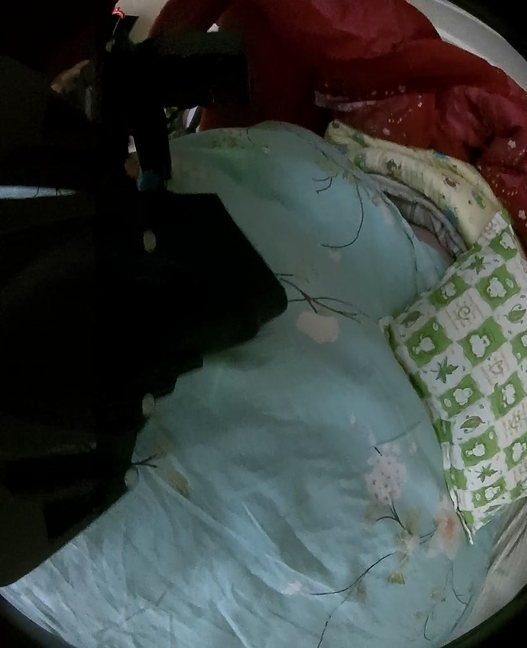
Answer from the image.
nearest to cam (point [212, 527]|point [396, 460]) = point [212, 527]
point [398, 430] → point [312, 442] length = 9.6 cm
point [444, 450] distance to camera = 19.2 cm
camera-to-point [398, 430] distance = 18.0 cm
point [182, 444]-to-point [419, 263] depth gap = 13.6 cm
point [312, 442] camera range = 14.7 cm
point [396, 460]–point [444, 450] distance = 9.9 cm
